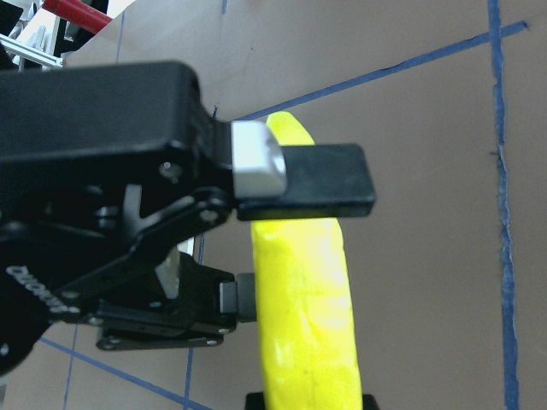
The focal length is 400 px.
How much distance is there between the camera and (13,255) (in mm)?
124

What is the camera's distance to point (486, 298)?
31.7 centimetres

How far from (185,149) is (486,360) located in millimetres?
313

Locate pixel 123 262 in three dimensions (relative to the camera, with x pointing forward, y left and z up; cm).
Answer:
(13.3, 5.1, -2.0)

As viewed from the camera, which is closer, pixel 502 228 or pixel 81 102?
pixel 81 102

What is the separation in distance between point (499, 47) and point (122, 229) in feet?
1.179

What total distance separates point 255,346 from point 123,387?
32.3 centimetres

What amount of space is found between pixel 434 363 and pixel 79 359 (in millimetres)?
709

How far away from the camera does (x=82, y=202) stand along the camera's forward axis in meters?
0.125

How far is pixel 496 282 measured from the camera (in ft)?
1.034

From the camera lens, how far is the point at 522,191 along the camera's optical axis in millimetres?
314

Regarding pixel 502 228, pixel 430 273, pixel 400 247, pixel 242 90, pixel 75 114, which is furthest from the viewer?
pixel 242 90

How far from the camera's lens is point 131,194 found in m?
0.129

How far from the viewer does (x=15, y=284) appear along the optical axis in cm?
13.5

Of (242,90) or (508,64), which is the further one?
(242,90)

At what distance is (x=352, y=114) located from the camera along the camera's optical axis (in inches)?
17.37

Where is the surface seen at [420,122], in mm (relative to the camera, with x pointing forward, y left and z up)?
(384, -142, 79)

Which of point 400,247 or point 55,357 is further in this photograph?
point 55,357

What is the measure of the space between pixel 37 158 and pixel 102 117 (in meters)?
0.019

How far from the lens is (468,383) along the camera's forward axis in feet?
1.032

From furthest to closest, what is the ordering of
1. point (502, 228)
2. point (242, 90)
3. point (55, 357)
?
point (55, 357) > point (242, 90) > point (502, 228)

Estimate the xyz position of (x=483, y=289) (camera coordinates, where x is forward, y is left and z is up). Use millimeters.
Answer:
(320, -169, -69)

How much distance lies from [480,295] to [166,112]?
30.8 cm
